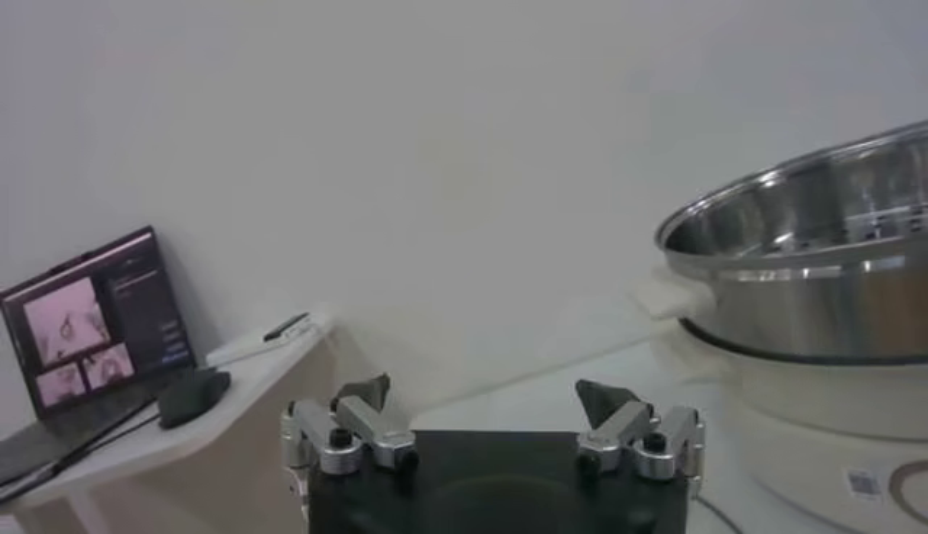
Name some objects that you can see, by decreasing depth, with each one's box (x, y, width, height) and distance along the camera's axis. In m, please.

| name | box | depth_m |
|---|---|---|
| black laptop | [0, 228, 196, 257] | 0.829 |
| black computer mouse | [158, 369, 73, 61] | 0.530 |
| white electric cooker base | [725, 396, 203, 138] | 0.308 |
| stainless steel steamer pot | [655, 122, 273, 242] | 0.268 |

